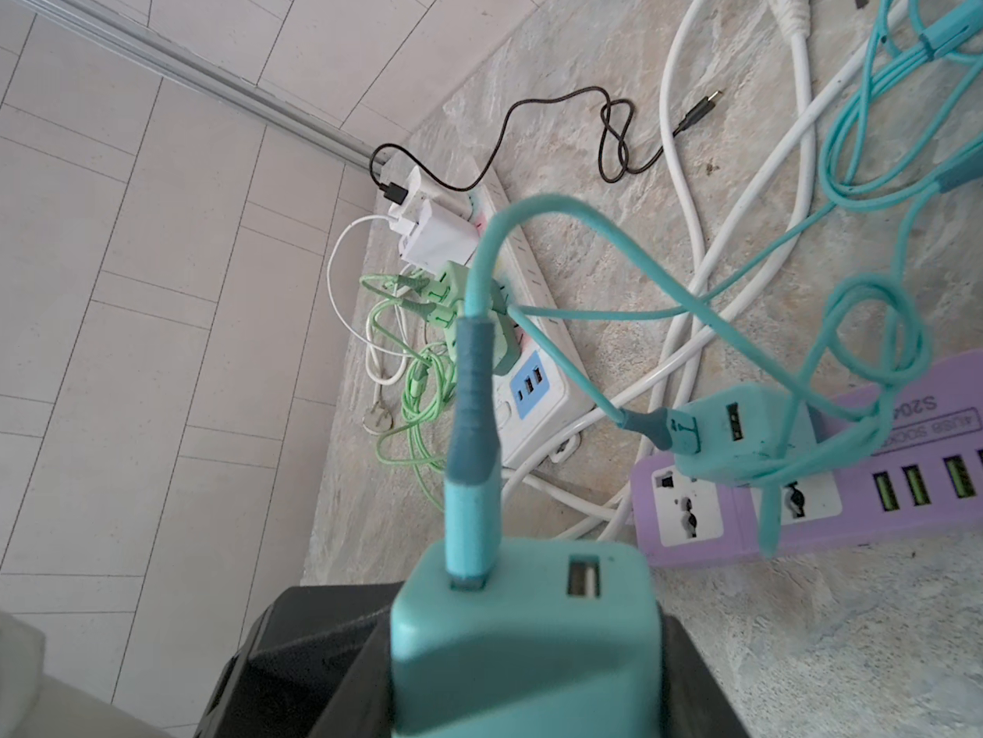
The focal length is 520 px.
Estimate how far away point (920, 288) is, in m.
0.219
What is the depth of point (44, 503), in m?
0.604
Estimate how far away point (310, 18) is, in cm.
64.9
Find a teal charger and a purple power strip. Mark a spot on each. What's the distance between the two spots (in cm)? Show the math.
Teal charger: at (530, 658), depth ≈ 7.4 cm
Purple power strip: at (967, 466), depth ≈ 17.0 cm
Gap across the image ≈ 14.1 cm
Depth gap = 17.0 - 7.4 = 9.6 cm
Straight-line distance = √(gap across the image² + depth gap²) = √(14.1² + 9.6²) = 17.1 cm
